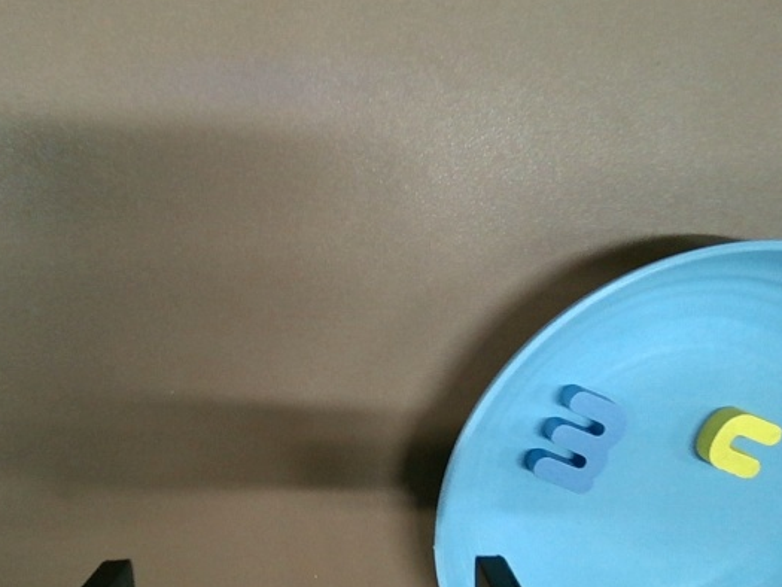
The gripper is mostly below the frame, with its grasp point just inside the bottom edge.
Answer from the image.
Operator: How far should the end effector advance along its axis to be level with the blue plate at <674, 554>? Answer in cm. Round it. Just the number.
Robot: 6
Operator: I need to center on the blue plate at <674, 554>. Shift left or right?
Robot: right
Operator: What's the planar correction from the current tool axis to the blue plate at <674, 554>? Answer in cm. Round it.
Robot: right by 14, down by 3
